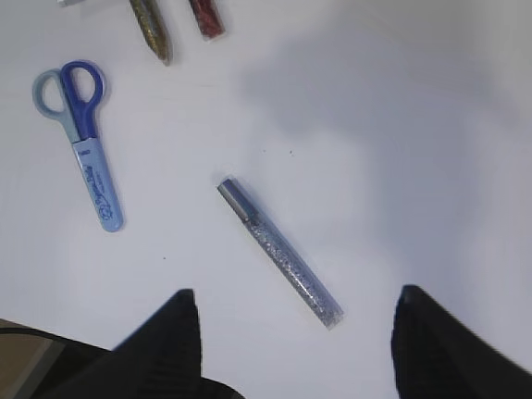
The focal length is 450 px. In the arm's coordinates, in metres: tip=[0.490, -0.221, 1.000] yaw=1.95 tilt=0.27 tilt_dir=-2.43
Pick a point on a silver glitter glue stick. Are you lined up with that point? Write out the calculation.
Silver glitter glue stick: at (290, 264)
Spot straight below the gripper: (314, 191)
Offset right in the image: about -0.016 m
Offset up in the image: about -0.051 m
Image right, in the arm's axes = (cos(yaw), sin(yaw)) = (cos(1.95), sin(1.95)) = (-0.370, 0.929)
Image up, in the arm's axes = (-sin(yaw), cos(yaw)) = (-0.929, -0.370)
Move = offset right * image right + offset up * image up = -0.016 * (-0.370, 0.929) + (-0.051) * (-0.929, -0.370) = (0.053, 0.004) m
New position = tip + move = (0.490, -0.221) + (0.053, 0.004) = (0.543, -0.217) m
Length of the move = sqrt(0.053^2 + 0.004^2) = 0.053 m
Lined up (within 0.02 m)? 0.053 >= 0.02, so no
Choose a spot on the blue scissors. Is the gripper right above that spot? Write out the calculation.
Blue scissors: at (77, 116)
Spot straight below the gripper: (314, 191)
Offset right in the image: about -0.169 m
Offset up in the image: about 0.052 m
Image right, in the arm's axes = (cos(yaw), sin(yaw)) = (cos(1.95), sin(1.95)) = (-0.370, 0.929)
Image up, in the arm's axes = (-sin(yaw), cos(yaw)) = (-0.929, -0.370)
Move = offset right * image right + offset up * image up = -0.169 * (-0.370, 0.929) + 0.052 * (-0.929, -0.370) = (0.014, -0.176) m
New position = tip + move = (0.490, -0.221) + (0.014, -0.176) = (0.504, -0.397) m
Length of the move = sqrt(0.014^2 + (-0.176)^2) = 0.177 m
Lined up (within 0.02 m)? 0.177 >= 0.02, so no
